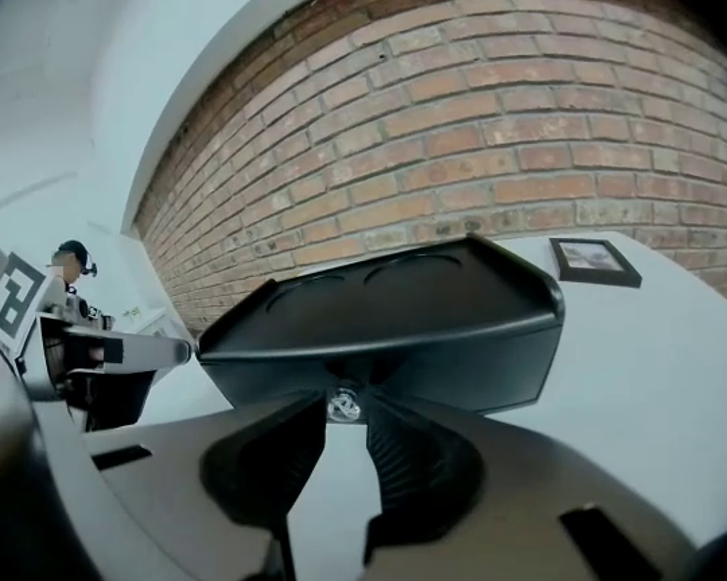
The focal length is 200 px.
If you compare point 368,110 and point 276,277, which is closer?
point 368,110

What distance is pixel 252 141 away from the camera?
1.499 ft

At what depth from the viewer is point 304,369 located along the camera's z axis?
0.118 m

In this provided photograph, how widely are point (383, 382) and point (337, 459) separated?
120 millimetres

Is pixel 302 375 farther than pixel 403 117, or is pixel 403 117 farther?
pixel 403 117

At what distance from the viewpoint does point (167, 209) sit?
74.1cm

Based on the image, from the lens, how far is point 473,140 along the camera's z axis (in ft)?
1.039

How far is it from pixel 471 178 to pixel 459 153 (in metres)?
0.053

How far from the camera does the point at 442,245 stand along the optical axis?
20.1 centimetres

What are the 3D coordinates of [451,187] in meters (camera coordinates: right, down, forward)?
(0.181, -0.208, 0.374)

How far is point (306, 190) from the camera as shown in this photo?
1.581ft

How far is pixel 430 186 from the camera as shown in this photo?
38.8 cm

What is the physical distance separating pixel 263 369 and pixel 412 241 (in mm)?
412

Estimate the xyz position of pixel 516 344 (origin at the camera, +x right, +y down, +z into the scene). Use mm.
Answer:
(74, 26, 85)

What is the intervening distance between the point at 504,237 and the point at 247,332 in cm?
47.5

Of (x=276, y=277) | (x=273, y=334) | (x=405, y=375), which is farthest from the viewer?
(x=276, y=277)

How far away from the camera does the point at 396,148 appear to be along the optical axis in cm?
37.3

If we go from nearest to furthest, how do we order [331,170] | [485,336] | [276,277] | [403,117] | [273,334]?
[485,336] < [273,334] < [403,117] < [331,170] < [276,277]

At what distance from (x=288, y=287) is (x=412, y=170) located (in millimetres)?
352

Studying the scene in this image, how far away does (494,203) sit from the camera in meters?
0.358

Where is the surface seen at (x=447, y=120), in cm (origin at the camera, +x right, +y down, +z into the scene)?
(16.7, -32.8, 31.4)

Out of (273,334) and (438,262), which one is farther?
(438,262)

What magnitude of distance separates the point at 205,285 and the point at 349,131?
100.2 centimetres
